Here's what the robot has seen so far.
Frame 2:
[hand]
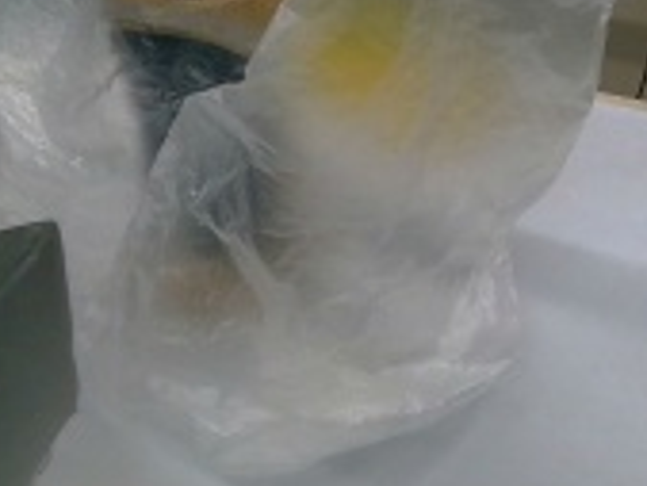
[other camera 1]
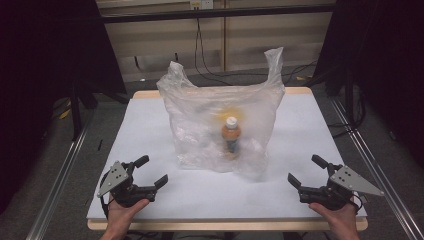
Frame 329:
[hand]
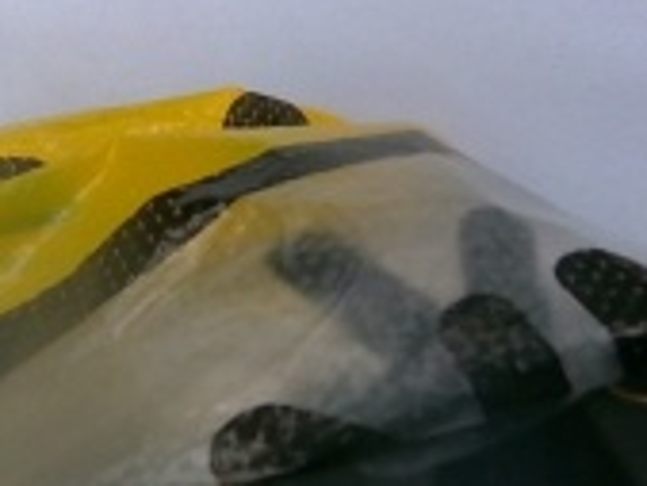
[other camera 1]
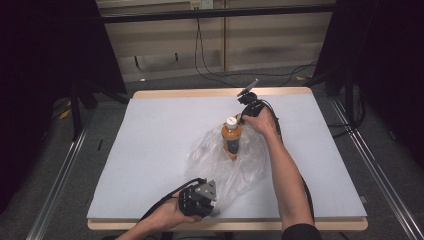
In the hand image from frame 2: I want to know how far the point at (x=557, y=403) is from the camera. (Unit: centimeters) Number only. 26.5
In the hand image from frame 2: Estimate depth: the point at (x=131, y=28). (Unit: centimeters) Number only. 25.9
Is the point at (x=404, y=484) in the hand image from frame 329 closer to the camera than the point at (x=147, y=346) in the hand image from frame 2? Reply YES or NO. YES
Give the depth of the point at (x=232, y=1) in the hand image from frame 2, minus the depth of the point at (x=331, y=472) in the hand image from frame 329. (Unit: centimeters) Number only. 19.1
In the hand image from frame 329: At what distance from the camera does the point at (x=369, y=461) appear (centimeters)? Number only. 6.4
